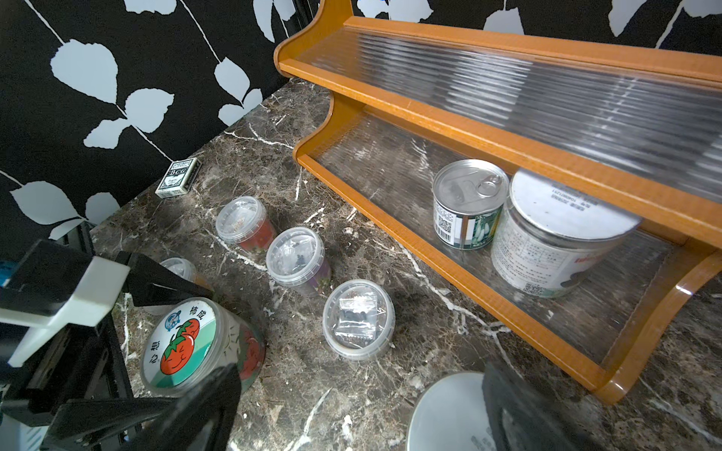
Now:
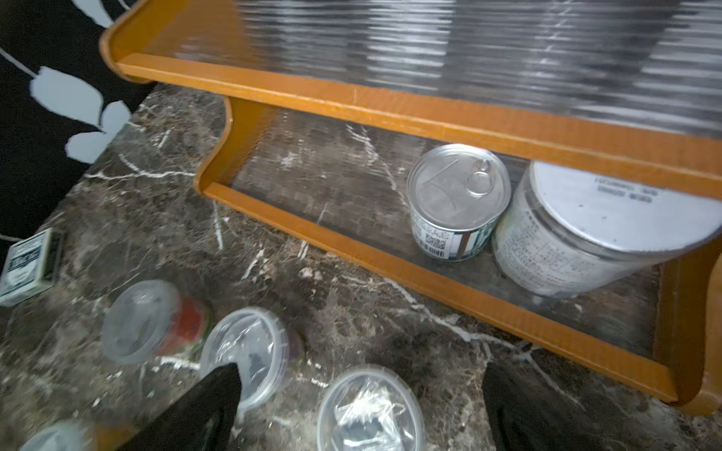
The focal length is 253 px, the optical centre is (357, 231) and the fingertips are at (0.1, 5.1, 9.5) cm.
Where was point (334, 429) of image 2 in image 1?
[336, 310]
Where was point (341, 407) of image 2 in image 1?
[345, 298]
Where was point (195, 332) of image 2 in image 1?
[265, 242]
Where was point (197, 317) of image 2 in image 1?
[269, 233]
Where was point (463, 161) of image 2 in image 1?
[481, 172]
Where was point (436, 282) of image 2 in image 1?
[438, 258]
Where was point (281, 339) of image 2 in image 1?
[320, 252]
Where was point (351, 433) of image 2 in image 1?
[346, 315]
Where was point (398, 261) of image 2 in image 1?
[415, 237]
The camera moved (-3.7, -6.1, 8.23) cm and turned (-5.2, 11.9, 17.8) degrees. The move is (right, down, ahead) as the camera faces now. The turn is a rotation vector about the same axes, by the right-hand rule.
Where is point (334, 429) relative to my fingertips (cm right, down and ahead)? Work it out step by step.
Same point in image 1: (336, 310)
Lens distortion: small
With the camera's turn undone = (336, 310) rotated by (5.2, -11.9, -17.8) degrees = (306, 298)
Parallax in y = 298 - 429 = -131 px
Pixels from centre = 298 - 231 = 67 px
Depth = (focal length * move down - pixels from centre * move ahead) / parallax = (253 * (-6.1) - 67 * 8.23) / (-131) = (-1543.3 - 551.41) / (-131) = -2094.71 / (-131) = 16.0 cm
Right of the camera ~ -1.5 cm
Down from the camera ~ 11.7 cm
Offset = (right, down, depth) - fingertips = (-1.5, 11.7, 16.0) - (0.1, 5.1, 9.5) = (-1.6, 6.6, 6.5) cm
If I closed now, would that point be between the fingertips? no
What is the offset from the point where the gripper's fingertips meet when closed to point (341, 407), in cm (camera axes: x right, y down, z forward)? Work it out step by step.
Same point in image 1: (345, 298)
Lens distortion: small
With the camera's turn undone = (345, 298) rotated by (5.2, -11.9, -17.8) degrees = (311, 284)
Parallax in y = 284 - 407 = -123 px
Pixels from centre = 284 - 231 = 53 px
Depth = (focal length * move down - pixels from centre * move ahead) / parallax = (253 * (-6.1) - 53 * 8.23) / (-123) = (-1543.3 - 436.19) / (-123) = -1979.49 / (-123) = 16.1 cm
Right of the camera ~ -1.0 cm
Down from the camera ~ 10.4 cm
Offset = (right, down, depth) - fingertips = (-1.0, 10.4, 16.1) - (0.1, 5.1, 9.5) = (-1.1, 5.3, 6.6) cm
If I closed now, would that point be between the fingertips? no
